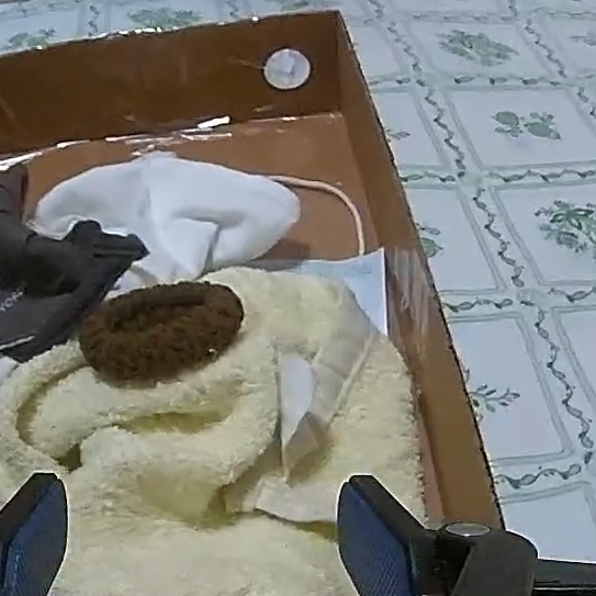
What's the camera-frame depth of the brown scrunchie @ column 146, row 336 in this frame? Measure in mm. Around 262 mm.
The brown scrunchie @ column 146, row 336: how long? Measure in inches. Somewhere around 2.2 in.
